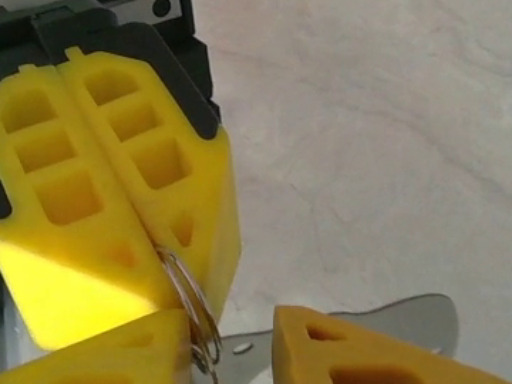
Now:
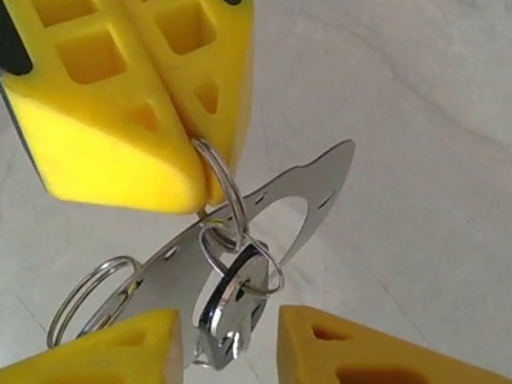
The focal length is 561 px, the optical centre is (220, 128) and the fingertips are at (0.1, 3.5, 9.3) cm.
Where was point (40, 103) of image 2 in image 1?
[18, 246]
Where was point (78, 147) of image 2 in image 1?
[60, 289]
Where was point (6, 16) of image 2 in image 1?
out of view
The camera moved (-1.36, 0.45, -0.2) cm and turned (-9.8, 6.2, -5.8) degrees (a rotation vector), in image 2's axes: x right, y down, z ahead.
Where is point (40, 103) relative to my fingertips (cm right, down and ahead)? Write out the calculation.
Match in image 1: (18, 246)
Lens distortion: small
Without the rotation = (18, 246) rotated by (9.8, -6.2, 5.8) degrees = (-56, 127)
Parallax in x = -56 − 40 = -96 px
Pixels from centre = -56 − 220 = -276 px
Depth = (focal length × move right − pixels from centre × move ahead) / parallax = (561 × (-1.36) − (-276) × (-0.2)) / (-96) = (-762.96 − 55.2) / (-96) = -818.16 / (-96) = 8.5 cm
Right of the camera = (x − centre x) × depth / focal length = (40 − 220) × 8.5 / 561 = -2.7 cm
Down from the camera = (y − centre y) × depth / focal length = (103 − 128) × 8.5 / 561 = -0.4 cm
From the fingertips = (right, down, depth) − fingertips = (-2.7, -0.4, 8.5) − (0.1, 3.5, 9.3) = (-2.8, -3.9, -0.8) cm
Between the fingers? no
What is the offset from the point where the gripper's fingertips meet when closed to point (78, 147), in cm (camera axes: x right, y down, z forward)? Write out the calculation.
Match in image 1: (60, 289)
Lens distortion: small
Without the rotation = (60, 289) rotated by (9.8, -6.2, 5.8) degrees = (-13, 173)
Parallax in x = -13 − 78 = -91 px
Pixels from centre = -13 − 220 = -233 px
Depth = (focal length × move right − pixels from centre × move ahead) / parallax = (561 × (-1.36) − (-233) × (-0.2)) / (-91) = (-762.96 − 46.6) / (-91) = -809.56 / (-91) = 8.9 cm
Right of the camera = (x − centre x) × depth / focal length = (78 − 220) × 8.9 / 561 = -2.3 cm
Down from the camera = (y − centre y) × depth / focal length = (147 − 128) × 8.9 / 561 = 0.3 cm
From the fingertips = (right, down, depth) − fingertips = (-2.3, 0.3, 8.9) − (0.1, 3.5, 9.3) = (-2.4, -3.2, -0.4) cm
Between the fingers? no
